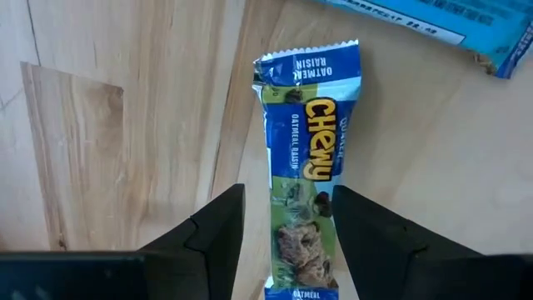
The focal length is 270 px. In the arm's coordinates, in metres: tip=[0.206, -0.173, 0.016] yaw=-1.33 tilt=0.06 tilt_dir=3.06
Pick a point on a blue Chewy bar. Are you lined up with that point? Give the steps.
Blue Chewy bar: pixel (304, 170)
Spot straight below the gripper: (292, 193)
Gap right in the image ≈ 0.004 m
Gap up in the image ≈ 0.011 m
Image right, in the arm's axes = (cos(yaw), sin(yaw)) = (cos(-1.33), sin(-1.33)) = (0.238, -0.971)
Image up, in the arm's axes = (-sin(yaw), cos(yaw)) = (0.971, 0.238)
Move = gap right × image right + gap up × image up = 0.004 × (0.238, -0.971) + 0.011 × (0.971, 0.238) = (0.012, -0.001) m
Target = tip + move = (0.206, -0.173) + (0.012, -0.001) = (0.218, -0.174) m
Distance to move = √(0.012² + (-0.001)²) = 0.012 m
Lined up (within 0.02 m)? 0.012 < 0.02, so yes
